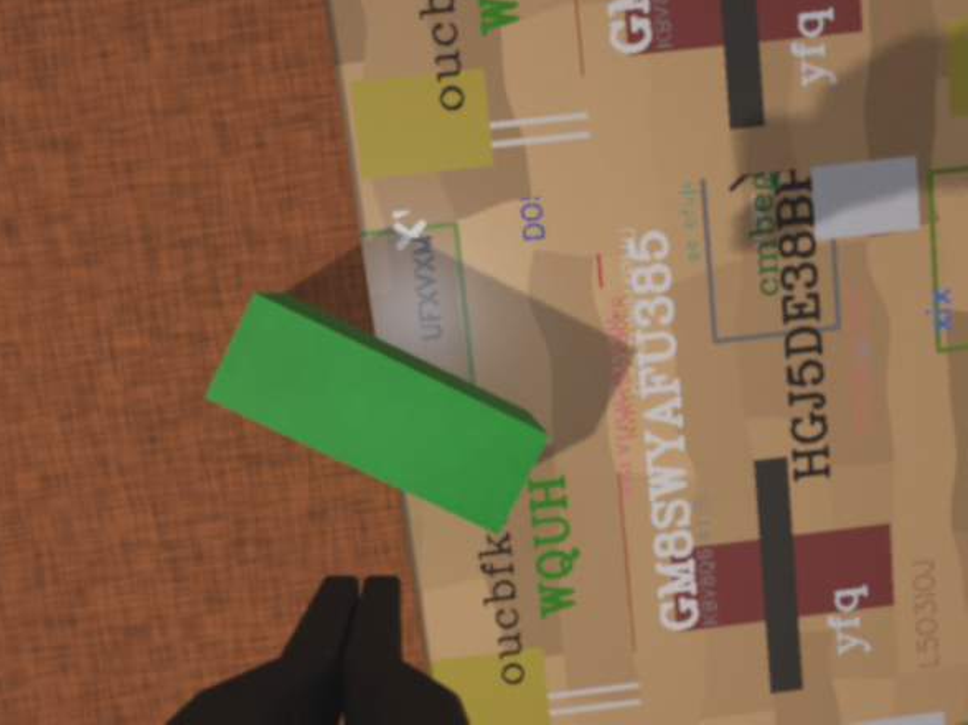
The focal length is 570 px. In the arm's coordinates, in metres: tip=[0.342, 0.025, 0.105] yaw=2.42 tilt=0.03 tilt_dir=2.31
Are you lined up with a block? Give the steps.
Block: at (378, 409)
Spot straight below the gripper: (390, 464)
Error right in the picture ~ -0.004 m
Error up in the picture ~ 0.019 m
Picture right, in the arm's axes = (cos(yaw), sin(yaw)) = (cos(2.42), sin(2.42)) = (-0.751, 0.661)
Picture up, in the arm's axes = (-sin(yaw), cos(yaw)) = (-0.661, -0.751)
Move = error right * picture right + error up * picture up = -0.004 * (-0.751, 0.661) + 0.019 * (-0.661, -0.751) = (-0.010, -0.017) m
New position = tip + move = (0.342, 0.025) + (-0.010, -0.017) = (0.332, 0.008) m
Distance to move = sqrt((-0.010)**2 + (-0.017)**2) = 0.01972 m
Lined up (within 0.02 m)? 0.01972 < 0.02, so yes
